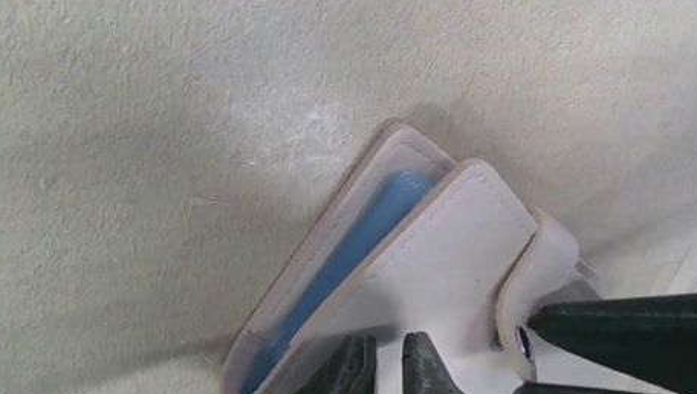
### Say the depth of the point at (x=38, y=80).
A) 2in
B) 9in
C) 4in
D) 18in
C

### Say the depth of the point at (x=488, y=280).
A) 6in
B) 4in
A

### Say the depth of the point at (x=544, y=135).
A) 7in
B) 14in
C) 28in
A

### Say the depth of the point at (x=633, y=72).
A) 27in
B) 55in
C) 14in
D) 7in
D

